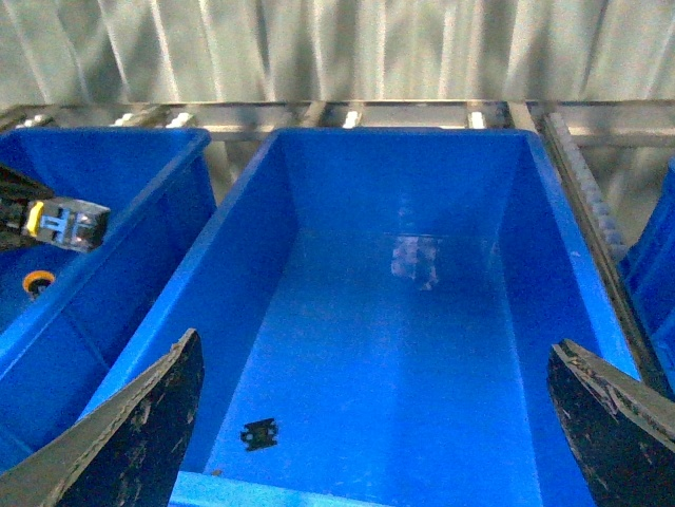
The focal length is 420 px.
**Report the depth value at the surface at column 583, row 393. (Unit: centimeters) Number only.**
8.6

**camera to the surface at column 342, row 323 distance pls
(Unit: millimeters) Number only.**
549

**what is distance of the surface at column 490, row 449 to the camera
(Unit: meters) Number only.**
0.406

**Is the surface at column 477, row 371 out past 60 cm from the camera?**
no

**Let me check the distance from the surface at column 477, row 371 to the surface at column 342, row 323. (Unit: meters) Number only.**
0.174

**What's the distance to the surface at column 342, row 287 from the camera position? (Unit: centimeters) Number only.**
60.5

